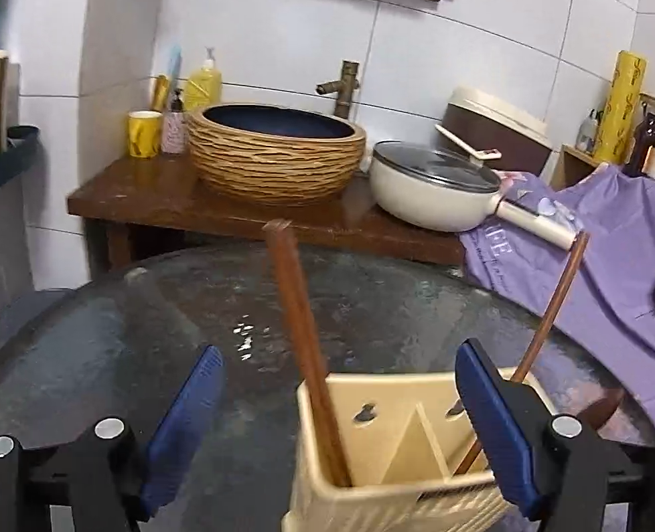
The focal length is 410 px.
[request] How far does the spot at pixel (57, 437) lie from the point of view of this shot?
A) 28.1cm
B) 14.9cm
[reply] A) 28.1cm
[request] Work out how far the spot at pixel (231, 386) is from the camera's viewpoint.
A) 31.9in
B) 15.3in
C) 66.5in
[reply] B) 15.3in
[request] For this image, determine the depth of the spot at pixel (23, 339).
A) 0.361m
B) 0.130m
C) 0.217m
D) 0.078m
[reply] A) 0.361m
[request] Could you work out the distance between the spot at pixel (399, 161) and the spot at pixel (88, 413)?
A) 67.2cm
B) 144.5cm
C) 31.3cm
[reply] A) 67.2cm
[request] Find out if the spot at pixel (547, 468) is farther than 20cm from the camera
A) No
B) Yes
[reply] A) No
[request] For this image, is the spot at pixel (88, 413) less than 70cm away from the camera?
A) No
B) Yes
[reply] B) Yes
